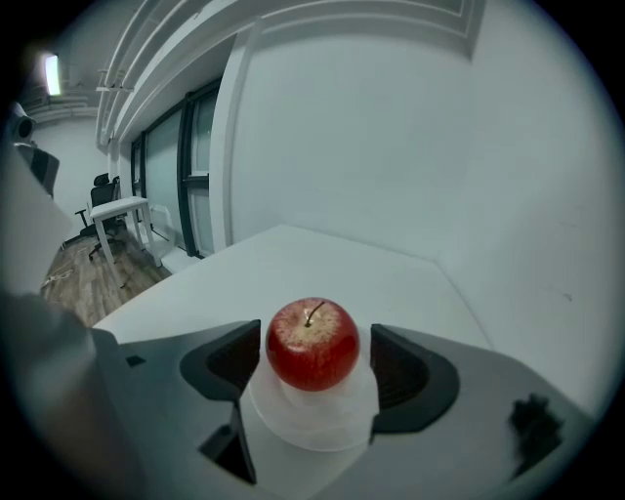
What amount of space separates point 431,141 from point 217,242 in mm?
1020

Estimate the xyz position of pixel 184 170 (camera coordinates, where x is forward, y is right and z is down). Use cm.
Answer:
(99.8, -117.7, -71.9)

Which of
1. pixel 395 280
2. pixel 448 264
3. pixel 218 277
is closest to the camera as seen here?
pixel 218 277

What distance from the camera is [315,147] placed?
449 mm

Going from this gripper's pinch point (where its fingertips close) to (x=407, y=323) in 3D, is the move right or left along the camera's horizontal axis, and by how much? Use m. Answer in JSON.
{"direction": "right", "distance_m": 0.168}

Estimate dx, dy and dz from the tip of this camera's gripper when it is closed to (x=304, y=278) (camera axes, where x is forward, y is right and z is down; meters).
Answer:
(0.184, -0.010, 0.007)

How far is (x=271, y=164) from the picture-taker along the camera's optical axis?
523 mm

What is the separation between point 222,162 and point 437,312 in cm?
89.4

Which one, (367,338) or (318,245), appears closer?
(367,338)

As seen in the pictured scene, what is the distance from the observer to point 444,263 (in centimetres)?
39.0

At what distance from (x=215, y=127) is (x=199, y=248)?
1.314m

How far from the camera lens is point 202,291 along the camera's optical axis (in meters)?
0.214

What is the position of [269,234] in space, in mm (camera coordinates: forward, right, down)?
(464, -141, -45)

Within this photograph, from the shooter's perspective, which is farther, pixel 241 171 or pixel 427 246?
pixel 241 171

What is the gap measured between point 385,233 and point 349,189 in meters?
0.195

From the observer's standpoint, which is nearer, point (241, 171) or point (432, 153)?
point (432, 153)

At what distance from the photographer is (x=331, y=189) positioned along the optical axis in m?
0.488

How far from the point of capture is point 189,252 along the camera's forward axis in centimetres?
130.5

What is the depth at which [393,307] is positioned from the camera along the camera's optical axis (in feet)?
0.799

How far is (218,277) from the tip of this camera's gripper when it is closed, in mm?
225

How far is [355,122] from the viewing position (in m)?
0.375

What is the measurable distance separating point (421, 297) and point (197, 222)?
173.4cm

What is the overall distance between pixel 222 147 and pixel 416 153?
0.755 m

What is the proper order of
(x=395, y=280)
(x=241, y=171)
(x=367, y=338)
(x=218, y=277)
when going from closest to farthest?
1. (x=367, y=338)
2. (x=218, y=277)
3. (x=395, y=280)
4. (x=241, y=171)

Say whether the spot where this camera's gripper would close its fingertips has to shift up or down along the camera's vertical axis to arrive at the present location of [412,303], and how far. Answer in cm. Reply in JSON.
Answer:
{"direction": "down", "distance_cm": 5.8}

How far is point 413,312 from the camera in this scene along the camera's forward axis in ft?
0.758

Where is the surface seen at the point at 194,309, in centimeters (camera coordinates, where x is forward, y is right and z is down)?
(18.0, -17.9, 9.2)
